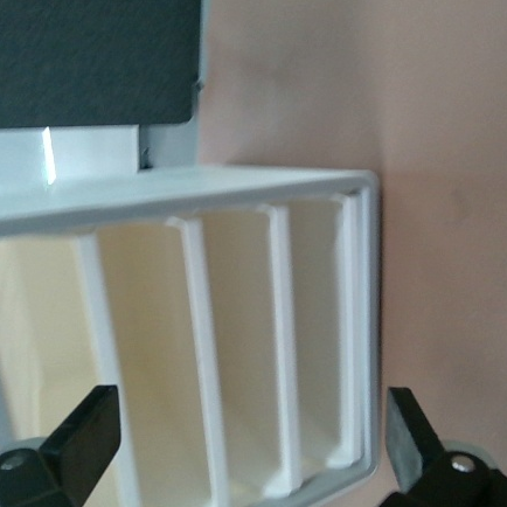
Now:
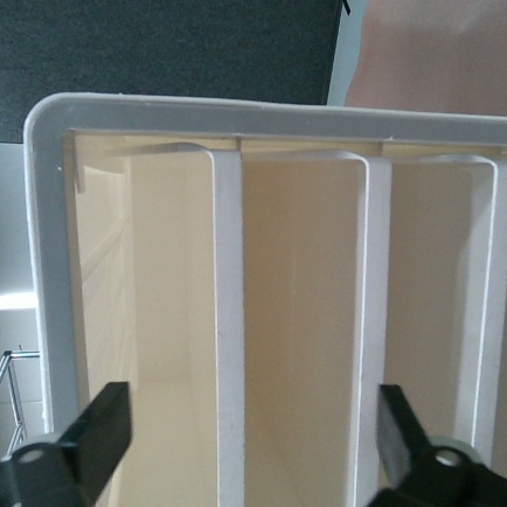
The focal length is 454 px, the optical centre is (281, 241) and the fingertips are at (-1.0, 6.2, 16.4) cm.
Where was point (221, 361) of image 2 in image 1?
[103, 366]
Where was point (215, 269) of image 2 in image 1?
[88, 311]
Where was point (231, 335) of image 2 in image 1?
[107, 349]
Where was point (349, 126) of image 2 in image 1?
[166, 207]
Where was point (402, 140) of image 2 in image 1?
[205, 209]
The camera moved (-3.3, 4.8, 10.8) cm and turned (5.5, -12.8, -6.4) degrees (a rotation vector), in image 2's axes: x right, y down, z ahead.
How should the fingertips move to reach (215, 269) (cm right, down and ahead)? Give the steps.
Same point in image 1: (88, 311)
Lens distortion: small
Without the rotation = (88, 311) rotated by (-5.5, 12.8, 6.4) degrees = (188, 335)
Disparity in y = 335 − 269 = 66 px
Pixels from centre = 335 − 241 = 94 px
Depth = (focal length × move down − pixels from centre × move ahead) ÷ disparity = (454 × 4.8 − 94 × 10.8) ÷ 66 = (2179.2 − 1015.2) ÷ 66 = 1164 ÷ 66 = 17.6 cm
Right of the camera = (x − centre x) × depth ÷ focal length = (215 − 281) × 17.6 ÷ 454 = -2.6 cm
Down from the camera = (y − centre y) × depth ÷ focal length = (269 − 241) × 17.6 ÷ 454 = 1.1 cm
Offset = (right, down, depth) − fingertips = (-2.6, 1.1, 17.6) − (-1.0, 6.2, 16.4) = (-1.6, -5.1, 1.2) cm
Between the fingers? no
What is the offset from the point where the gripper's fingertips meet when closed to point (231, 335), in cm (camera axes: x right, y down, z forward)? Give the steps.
Same point in image 1: (107, 349)
Lens distortion: small
Without the rotation = (107, 349) rotated by (-5.5, 12.8, 6.4) degrees = (200, 374)
Disparity in y = 374 − 335 = 39 px
Pixels from centre = 374 − 241 = 133 px
Depth = (focal length × move down − pixels from centre × move ahead) ÷ disparity = (454 × 4.8 − 133 × 10.8) ÷ 39 = (2179.2 − 1436.4) ÷ 39 = 742.8 ÷ 39 = 19.0 cm
Right of the camera = (x − centre x) × depth ÷ focal length = (231 − 281) × 19.0 ÷ 454 = -2.1 cm
Down from the camera = (y − centre y) × depth ÷ focal length = (335 − 241) × 19.0 ÷ 454 = 3.9 cm
Offset = (right, down, depth) − fingertips = (-2.1, 3.9, 19.0) − (-1.0, 6.2, 16.4) = (-1.1, -2.3, 2.6) cm
Between the fingers? no
